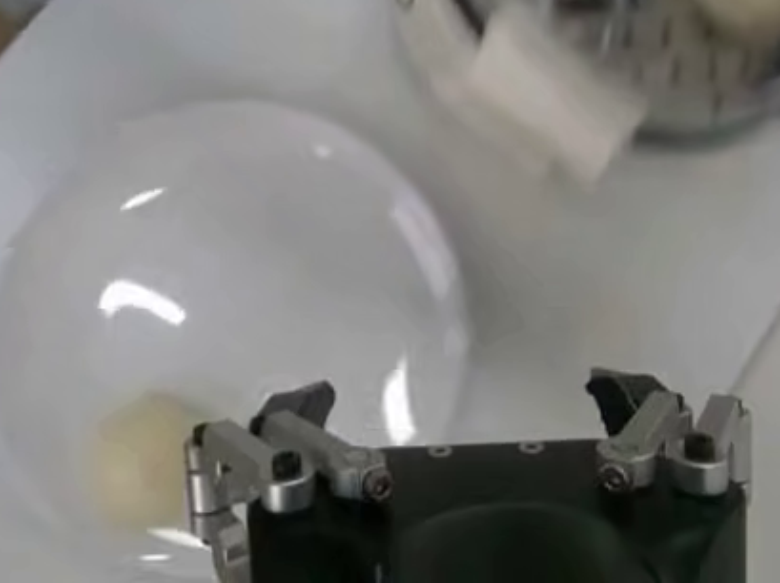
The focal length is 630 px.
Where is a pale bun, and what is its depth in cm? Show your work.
Position in the image: (136, 452)
Edge pixels: (129, 524), (155, 395)
Size in the image = √((155 - 129)² + (524 - 395)²) = 132 px
True size ≈ 8.4 cm
Distance = focal length × true size / size in the image = 630 × 8.4 / 132 = 40.1 cm
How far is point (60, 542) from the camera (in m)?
0.42
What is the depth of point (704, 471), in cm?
14.6
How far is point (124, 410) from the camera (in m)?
0.42
